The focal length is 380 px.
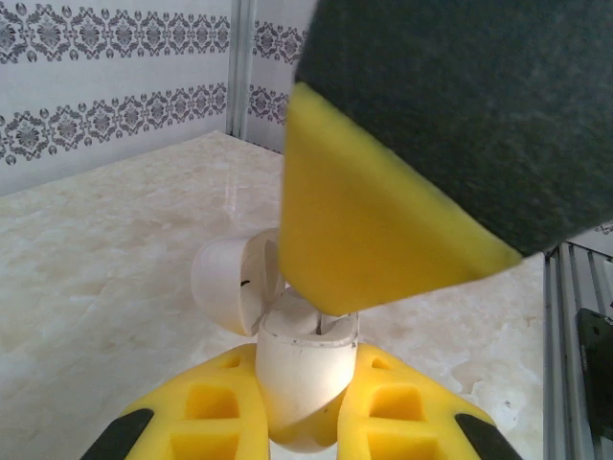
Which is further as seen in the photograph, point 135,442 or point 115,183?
point 115,183

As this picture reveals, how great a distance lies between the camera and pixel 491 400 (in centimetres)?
36.3

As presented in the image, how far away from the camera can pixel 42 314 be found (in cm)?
36.6

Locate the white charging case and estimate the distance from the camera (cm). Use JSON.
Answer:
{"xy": [305, 369], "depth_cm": 7.3}

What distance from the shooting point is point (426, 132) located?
44 mm

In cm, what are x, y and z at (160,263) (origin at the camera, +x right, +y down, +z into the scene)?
(-17.0, 3.6, 45.9)

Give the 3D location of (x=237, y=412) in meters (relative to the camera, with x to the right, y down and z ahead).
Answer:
(-0.012, 0.034, 0.072)

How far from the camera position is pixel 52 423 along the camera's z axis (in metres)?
0.284

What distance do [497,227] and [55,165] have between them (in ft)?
2.262

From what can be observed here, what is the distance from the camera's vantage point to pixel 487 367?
39.6 centimetres

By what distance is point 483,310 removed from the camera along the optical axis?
1.557ft

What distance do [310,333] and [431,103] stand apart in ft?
0.162

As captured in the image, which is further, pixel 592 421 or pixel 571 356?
pixel 571 356

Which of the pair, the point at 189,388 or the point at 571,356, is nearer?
the point at 189,388

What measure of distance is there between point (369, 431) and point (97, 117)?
0.695 m

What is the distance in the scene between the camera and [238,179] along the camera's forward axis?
683 mm

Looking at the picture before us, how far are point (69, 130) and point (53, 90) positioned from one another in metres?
0.064

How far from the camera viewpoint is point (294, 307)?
0.275 ft
